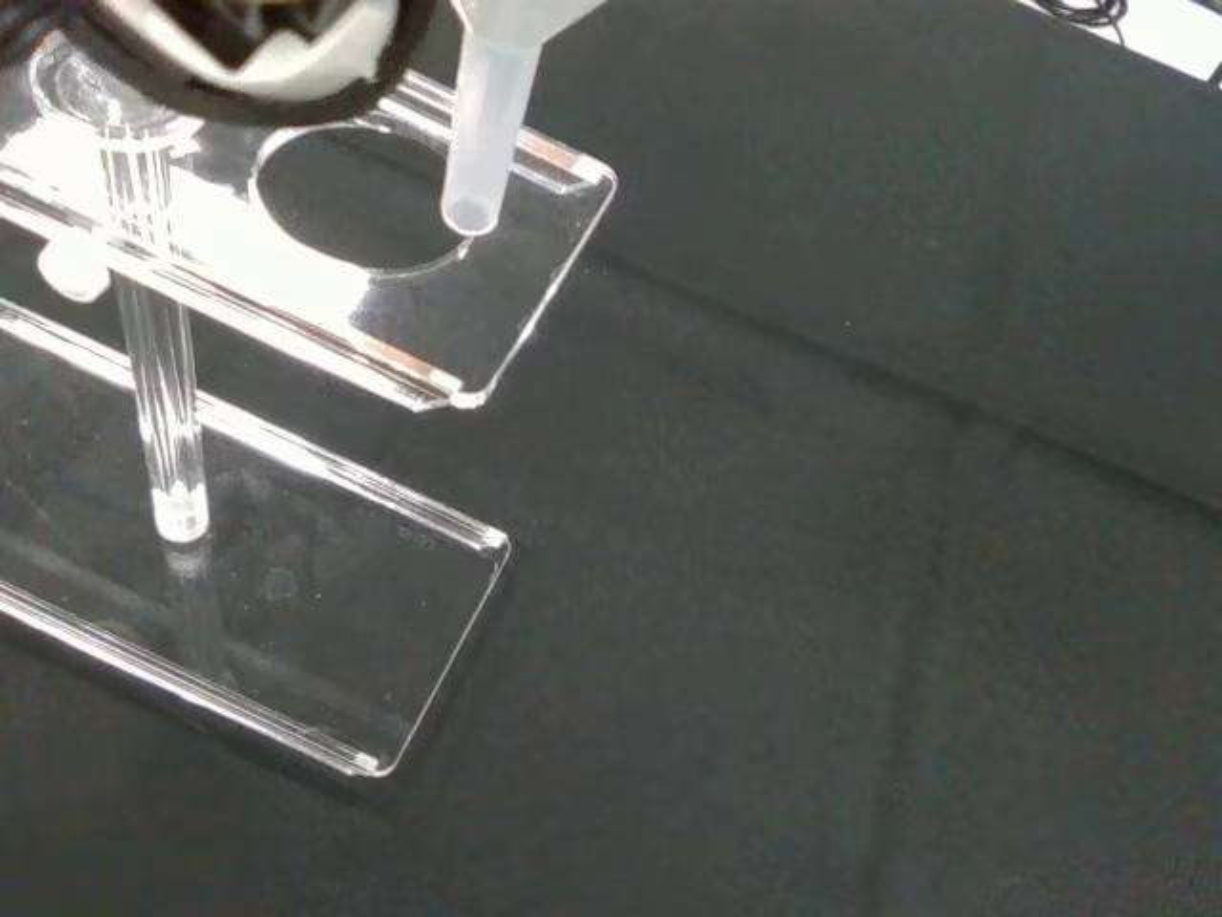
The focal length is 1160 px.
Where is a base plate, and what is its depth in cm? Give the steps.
Pixel: (316, 621)
Edge pixels: (138, 677), (257, 421)
Size in pixels = √((257 - 138)² + (677 - 421)²) = 282 px
True size ≈ 10.1 cm
Distance from the camera = focal length × true size / size in pixels = 1160 × 10.1 / 282 = 41.5 cm
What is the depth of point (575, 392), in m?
0.466
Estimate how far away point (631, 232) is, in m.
0.524
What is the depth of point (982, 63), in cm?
66.6
